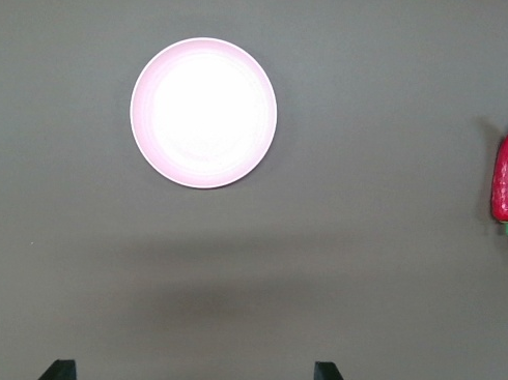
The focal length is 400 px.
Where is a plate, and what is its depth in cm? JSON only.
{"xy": [203, 100], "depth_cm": 55.8}
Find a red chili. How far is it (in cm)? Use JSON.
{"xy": [505, 198], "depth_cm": 55.1}
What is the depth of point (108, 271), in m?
0.61
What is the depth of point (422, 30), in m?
0.54
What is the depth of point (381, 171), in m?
0.57
